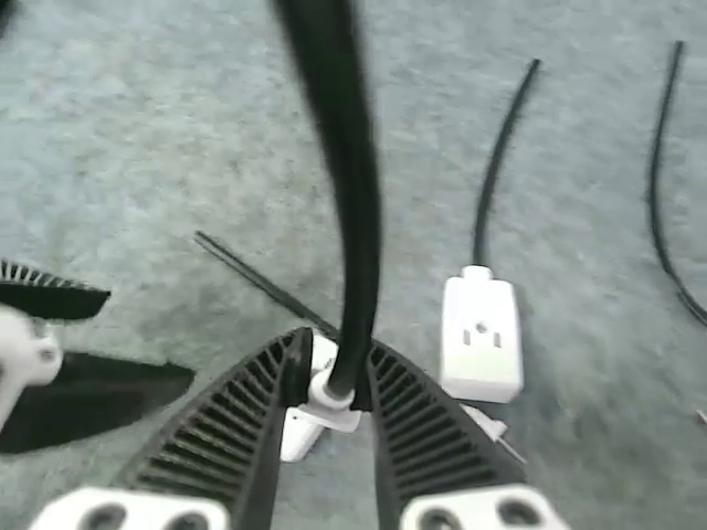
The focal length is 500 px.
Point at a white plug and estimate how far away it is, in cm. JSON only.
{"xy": [482, 358], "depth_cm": 19.7}
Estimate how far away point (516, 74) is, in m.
0.282
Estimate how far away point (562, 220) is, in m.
0.244
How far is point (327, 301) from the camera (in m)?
0.237
